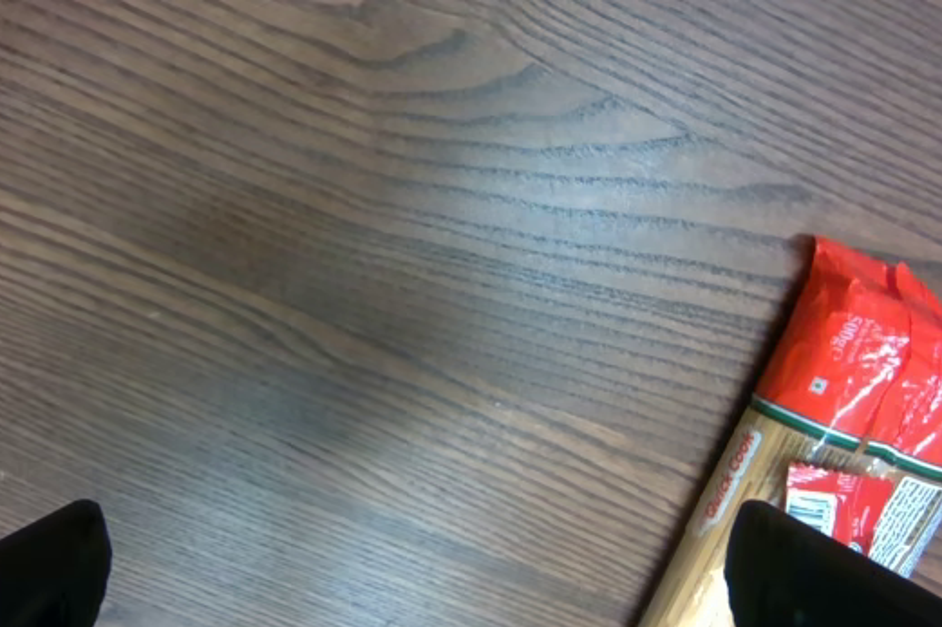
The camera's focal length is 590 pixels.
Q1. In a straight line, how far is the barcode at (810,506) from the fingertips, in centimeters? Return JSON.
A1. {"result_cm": 19.3}

